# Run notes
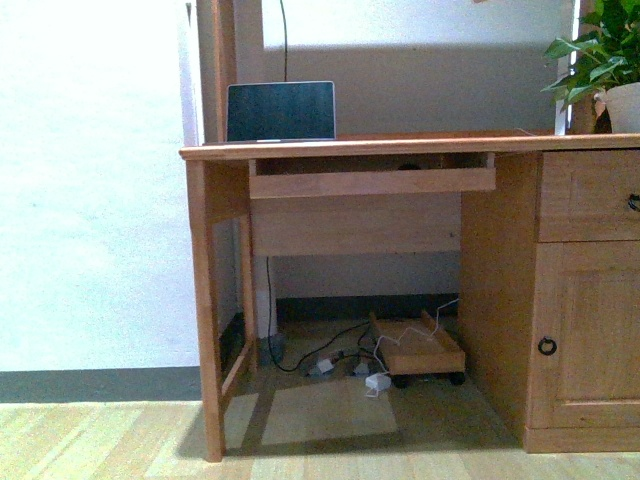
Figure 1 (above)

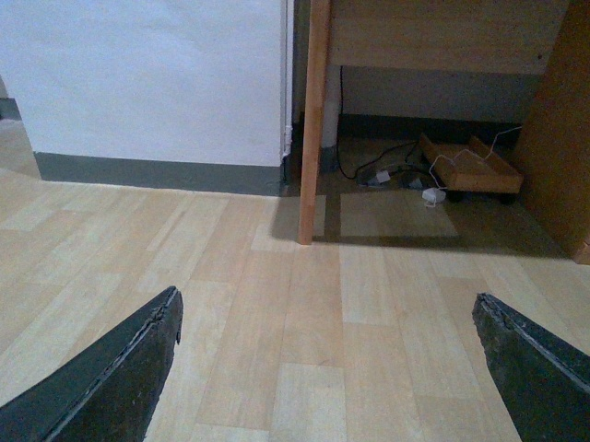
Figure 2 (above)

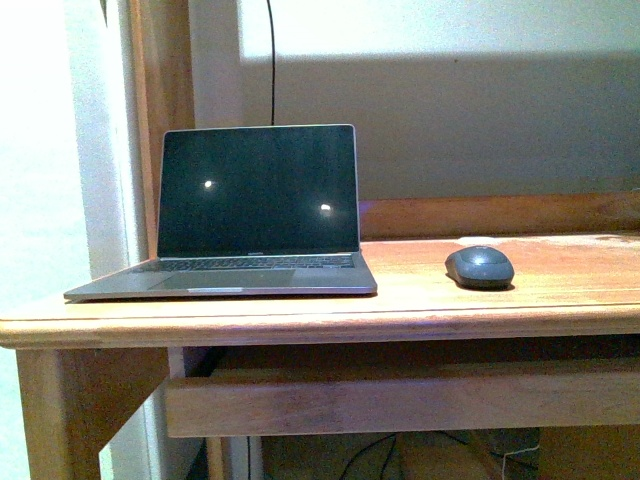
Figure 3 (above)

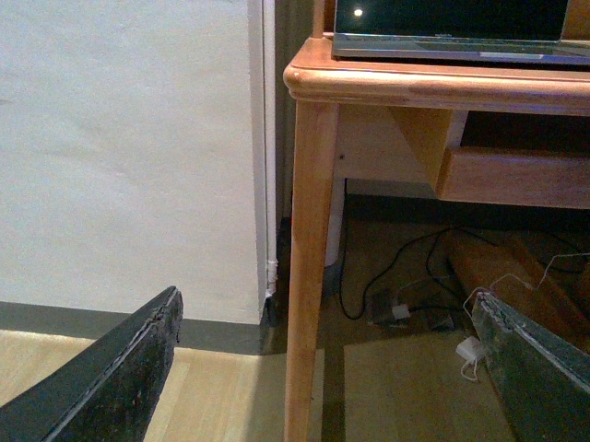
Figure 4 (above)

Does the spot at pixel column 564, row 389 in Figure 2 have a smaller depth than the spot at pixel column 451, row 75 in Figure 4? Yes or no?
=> Yes.
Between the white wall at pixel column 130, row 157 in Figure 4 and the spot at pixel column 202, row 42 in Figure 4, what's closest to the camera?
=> The spot at pixel column 202, row 42 in Figure 4.
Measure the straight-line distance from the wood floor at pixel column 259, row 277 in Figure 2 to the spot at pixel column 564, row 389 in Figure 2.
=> Roughly 33.9 inches.
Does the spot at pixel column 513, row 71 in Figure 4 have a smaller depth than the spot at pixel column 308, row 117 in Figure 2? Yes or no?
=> Yes.
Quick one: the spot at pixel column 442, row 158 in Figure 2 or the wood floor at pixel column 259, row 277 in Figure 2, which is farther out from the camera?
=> The spot at pixel column 442, row 158 in Figure 2.
